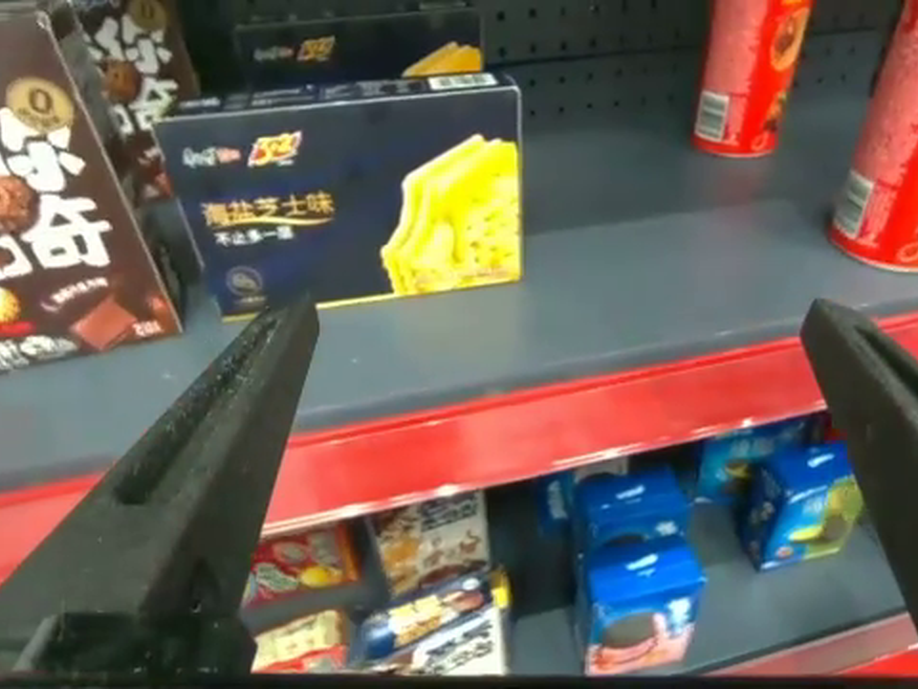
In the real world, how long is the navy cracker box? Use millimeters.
159mm
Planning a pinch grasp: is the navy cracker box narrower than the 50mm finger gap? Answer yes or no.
no
